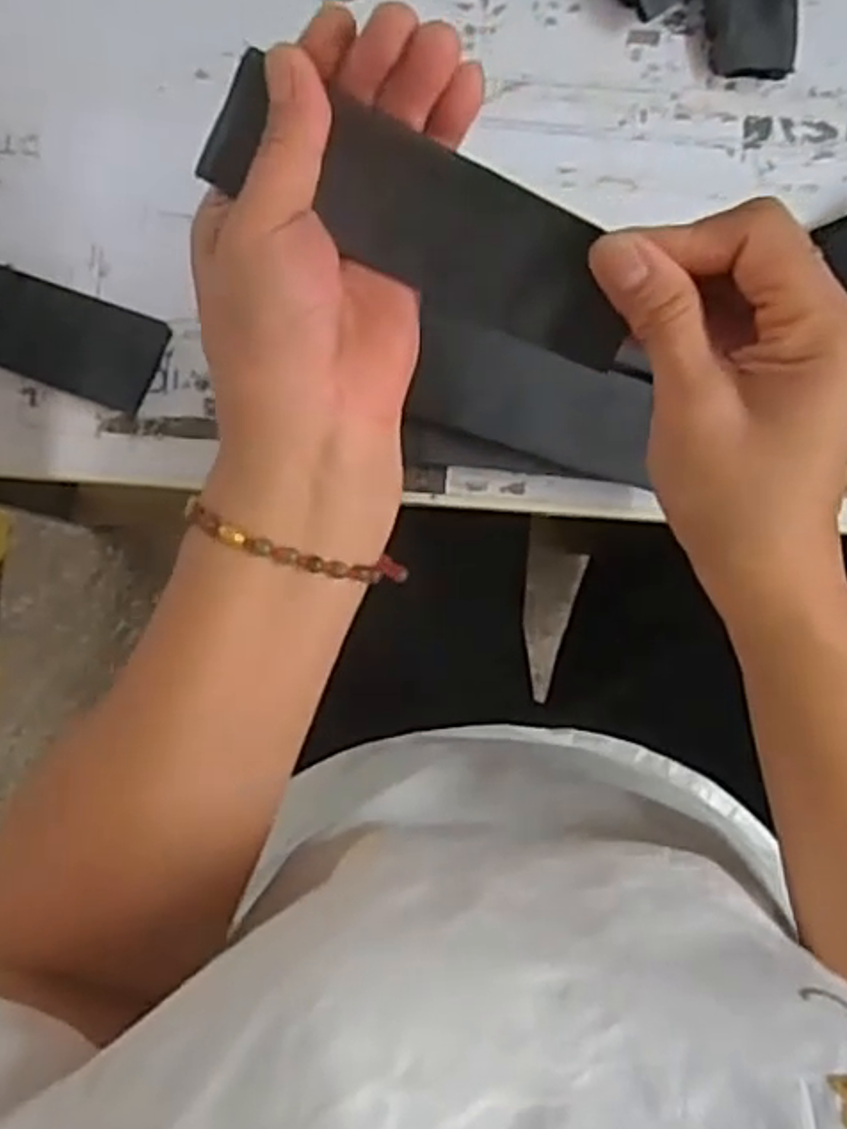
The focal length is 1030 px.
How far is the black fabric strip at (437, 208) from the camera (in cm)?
33.2
